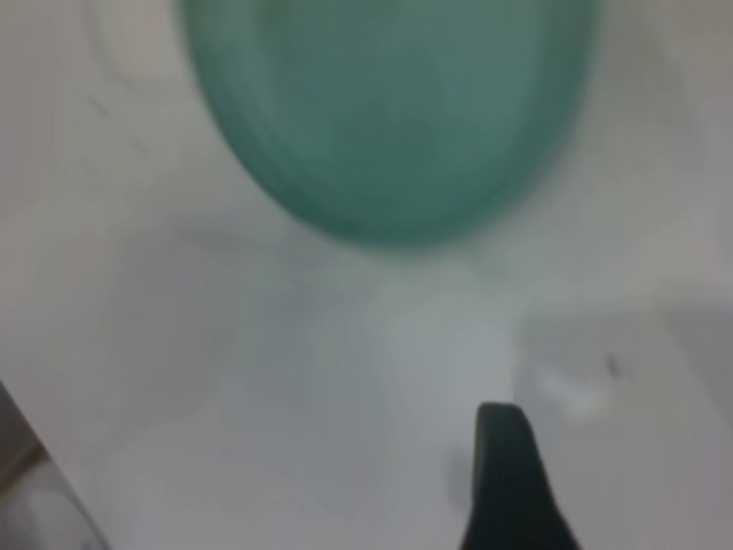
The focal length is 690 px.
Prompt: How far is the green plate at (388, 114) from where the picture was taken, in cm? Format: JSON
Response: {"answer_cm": 32.4}

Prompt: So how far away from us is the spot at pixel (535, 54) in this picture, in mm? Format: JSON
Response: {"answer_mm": 313}

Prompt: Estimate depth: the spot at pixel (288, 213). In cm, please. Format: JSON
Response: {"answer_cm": 34.0}

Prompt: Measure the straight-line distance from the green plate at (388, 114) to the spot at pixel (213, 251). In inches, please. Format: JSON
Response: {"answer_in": 4.3}

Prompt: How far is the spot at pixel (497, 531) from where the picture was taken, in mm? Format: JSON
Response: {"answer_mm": 85}

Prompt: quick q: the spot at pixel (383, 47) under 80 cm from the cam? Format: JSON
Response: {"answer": true}

